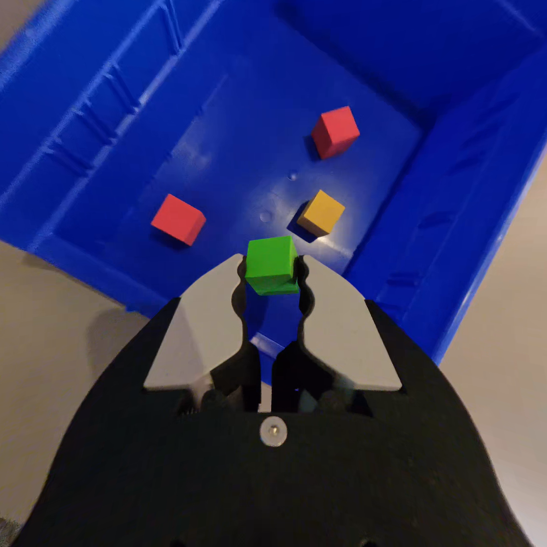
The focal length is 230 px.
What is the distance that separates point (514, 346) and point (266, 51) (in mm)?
370

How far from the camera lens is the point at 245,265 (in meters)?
0.120

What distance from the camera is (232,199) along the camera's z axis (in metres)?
0.194

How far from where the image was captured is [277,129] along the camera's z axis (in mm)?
201

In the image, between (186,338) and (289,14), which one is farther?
(289,14)

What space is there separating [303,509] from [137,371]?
0.174 ft

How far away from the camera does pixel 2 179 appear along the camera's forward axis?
0.100 meters

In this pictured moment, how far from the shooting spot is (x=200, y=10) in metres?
0.140

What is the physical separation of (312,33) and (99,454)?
1.019 feet

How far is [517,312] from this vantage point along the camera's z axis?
0.235m

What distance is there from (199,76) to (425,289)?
21.1 cm

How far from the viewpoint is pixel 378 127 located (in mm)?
216

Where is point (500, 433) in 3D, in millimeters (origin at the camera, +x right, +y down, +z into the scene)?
(227, 160, 229)

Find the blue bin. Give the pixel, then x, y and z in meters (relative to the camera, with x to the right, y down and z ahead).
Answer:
(488, 207), at (0.117, -0.036, 0.124)

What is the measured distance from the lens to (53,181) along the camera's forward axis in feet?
0.390

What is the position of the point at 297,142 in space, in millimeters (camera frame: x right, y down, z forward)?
(21, -117, 204)

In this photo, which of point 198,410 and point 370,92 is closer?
point 198,410

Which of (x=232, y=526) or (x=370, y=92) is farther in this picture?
(x=370, y=92)
